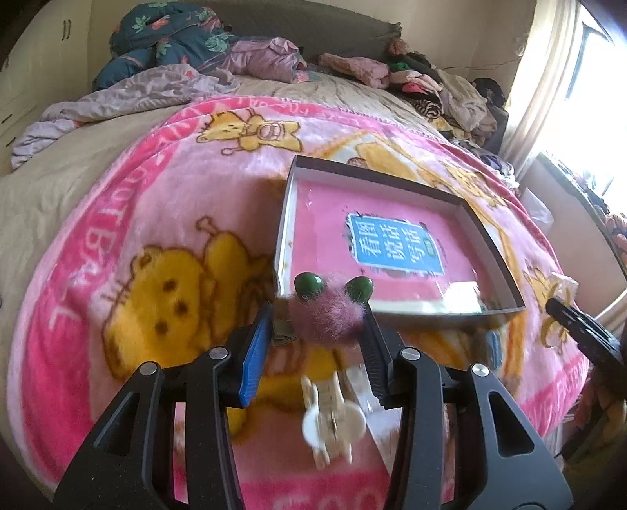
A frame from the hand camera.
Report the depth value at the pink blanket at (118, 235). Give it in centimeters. roughly 20.9 centimeters
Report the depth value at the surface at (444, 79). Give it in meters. roughly 1.326 meters
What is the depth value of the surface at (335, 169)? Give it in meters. roughly 0.334 meters
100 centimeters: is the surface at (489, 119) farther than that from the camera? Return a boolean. true
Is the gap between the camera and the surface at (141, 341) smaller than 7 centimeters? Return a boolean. false
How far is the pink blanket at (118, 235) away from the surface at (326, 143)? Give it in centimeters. roughly 39.2 centimeters
